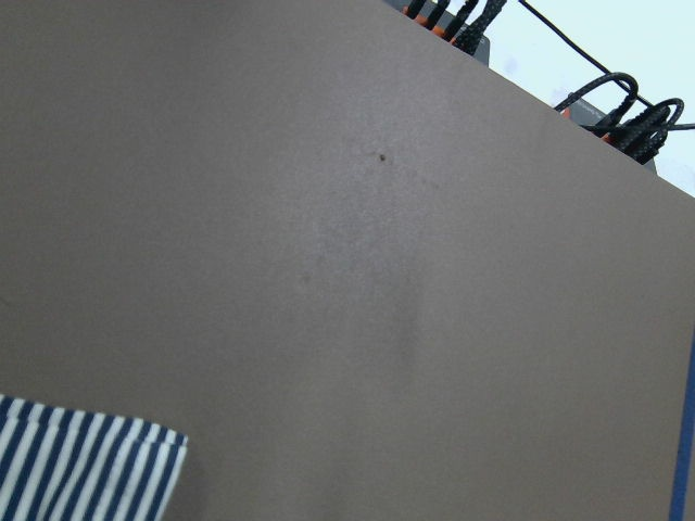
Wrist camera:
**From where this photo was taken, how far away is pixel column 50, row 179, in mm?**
About 177 mm.

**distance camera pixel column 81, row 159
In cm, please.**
About 18.2 cm.

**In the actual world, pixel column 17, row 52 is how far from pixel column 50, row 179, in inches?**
About 1.9 in.

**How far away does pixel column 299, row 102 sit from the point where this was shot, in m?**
About 0.221 m.

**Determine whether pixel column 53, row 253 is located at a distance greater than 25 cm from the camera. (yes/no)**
No.

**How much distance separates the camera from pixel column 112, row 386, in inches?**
About 6.8 in.

